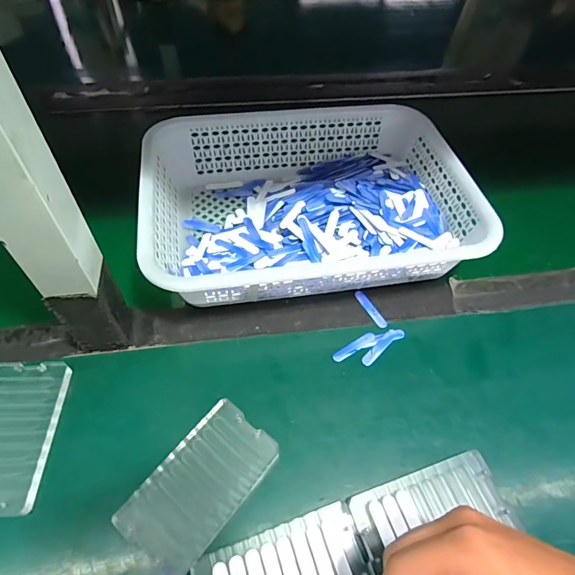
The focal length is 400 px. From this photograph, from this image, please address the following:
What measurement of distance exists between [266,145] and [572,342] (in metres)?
0.424

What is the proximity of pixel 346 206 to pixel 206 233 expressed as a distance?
172mm

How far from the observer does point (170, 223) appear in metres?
0.457

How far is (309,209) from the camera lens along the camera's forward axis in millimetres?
476

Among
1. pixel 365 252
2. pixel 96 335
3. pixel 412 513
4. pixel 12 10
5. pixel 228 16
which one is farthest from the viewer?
pixel 228 16

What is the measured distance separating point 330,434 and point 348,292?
15.6cm

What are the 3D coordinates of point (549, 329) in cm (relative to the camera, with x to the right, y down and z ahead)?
(27.9, 4.5, 42.3)

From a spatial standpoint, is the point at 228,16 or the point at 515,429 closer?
the point at 515,429

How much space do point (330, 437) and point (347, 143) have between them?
0.388m

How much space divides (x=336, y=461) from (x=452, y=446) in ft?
0.341

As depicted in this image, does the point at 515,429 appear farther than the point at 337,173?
No

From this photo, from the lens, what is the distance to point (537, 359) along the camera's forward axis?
0.402 m

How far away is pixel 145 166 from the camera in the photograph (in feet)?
1.428

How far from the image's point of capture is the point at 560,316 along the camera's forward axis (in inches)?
17.11

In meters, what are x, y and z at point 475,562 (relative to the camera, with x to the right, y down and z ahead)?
(0.097, 0.142, 0.205)

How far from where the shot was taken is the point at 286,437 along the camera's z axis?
13.69 inches

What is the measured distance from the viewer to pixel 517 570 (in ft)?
0.660

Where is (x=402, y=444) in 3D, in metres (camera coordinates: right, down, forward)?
(0.101, 0.138, 0.350)

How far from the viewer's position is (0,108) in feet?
0.669

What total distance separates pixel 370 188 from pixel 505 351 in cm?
23.8

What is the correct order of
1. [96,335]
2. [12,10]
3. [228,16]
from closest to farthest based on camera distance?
1. [96,335]
2. [12,10]
3. [228,16]

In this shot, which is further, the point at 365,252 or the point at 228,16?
the point at 228,16

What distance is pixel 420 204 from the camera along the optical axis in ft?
1.606
